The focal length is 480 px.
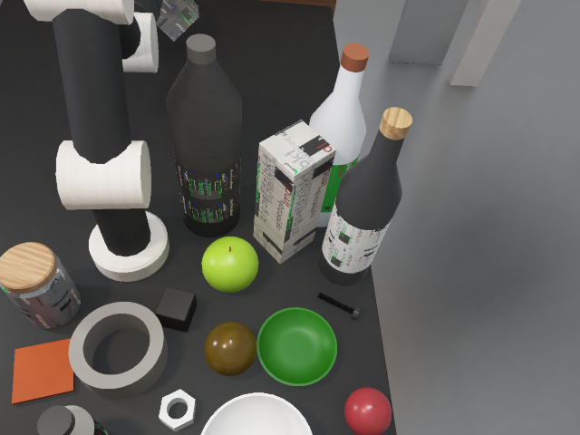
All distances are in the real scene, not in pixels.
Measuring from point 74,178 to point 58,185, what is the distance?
0.73 inches

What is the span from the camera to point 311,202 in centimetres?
63.8

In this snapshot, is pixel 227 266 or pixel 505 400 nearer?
pixel 227 266

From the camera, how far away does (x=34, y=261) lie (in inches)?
22.04

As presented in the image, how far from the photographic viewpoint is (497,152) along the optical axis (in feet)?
5.975

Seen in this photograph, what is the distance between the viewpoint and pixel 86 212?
0.739 metres

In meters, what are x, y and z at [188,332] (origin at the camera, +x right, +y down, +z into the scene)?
(-0.135, 0.153, 0.647)

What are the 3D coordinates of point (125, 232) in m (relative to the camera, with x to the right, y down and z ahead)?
(-0.209, 0.019, 0.618)

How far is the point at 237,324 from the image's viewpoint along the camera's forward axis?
1.968ft

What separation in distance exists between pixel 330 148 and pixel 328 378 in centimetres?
29.9

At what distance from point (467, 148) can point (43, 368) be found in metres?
1.629

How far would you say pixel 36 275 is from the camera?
1.806 feet

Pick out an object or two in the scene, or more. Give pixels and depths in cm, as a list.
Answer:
- ball (368, 411): 55.5 cm
- jar (38, 285): 54.9 cm
- bolt (341, 305): 67.4 cm

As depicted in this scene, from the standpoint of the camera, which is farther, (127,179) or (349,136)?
(349,136)

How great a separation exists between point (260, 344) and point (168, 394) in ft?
0.418

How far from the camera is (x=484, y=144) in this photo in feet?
6.037

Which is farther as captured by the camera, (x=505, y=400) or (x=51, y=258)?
(x=505, y=400)

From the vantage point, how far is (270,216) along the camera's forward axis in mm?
656
